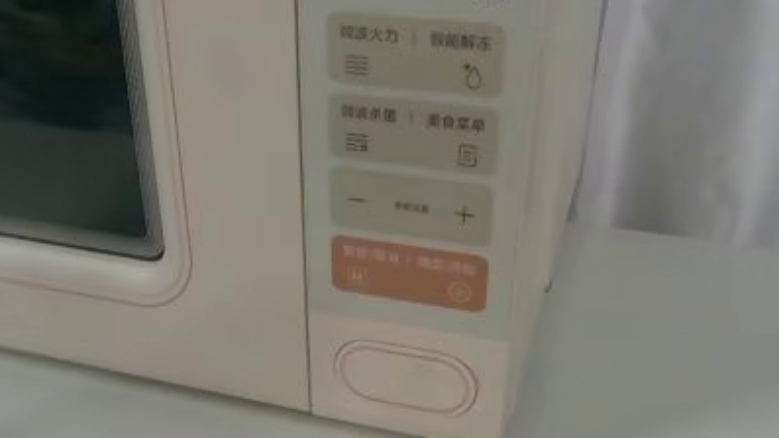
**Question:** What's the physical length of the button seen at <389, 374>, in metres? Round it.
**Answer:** Around 0.06m long.

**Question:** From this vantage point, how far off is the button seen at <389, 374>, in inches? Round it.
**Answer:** I'd estimate 12in.

